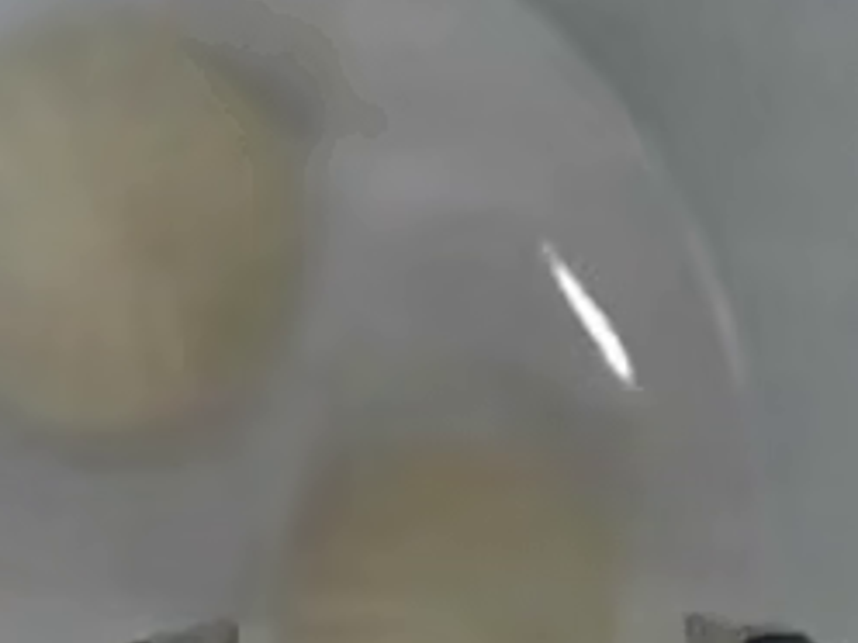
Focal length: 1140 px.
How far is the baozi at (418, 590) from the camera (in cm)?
27.8
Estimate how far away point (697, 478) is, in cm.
28.2
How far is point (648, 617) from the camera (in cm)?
27.9
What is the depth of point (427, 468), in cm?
26.5
